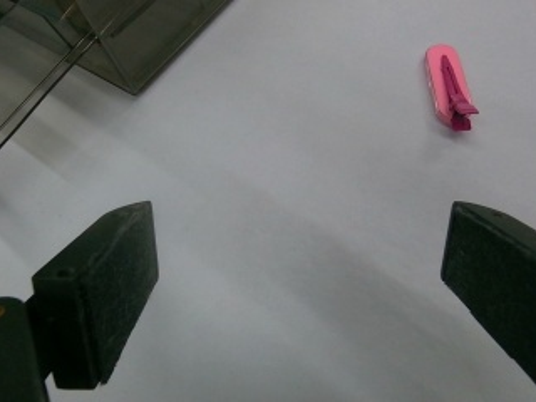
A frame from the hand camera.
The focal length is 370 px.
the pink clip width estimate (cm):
1.6
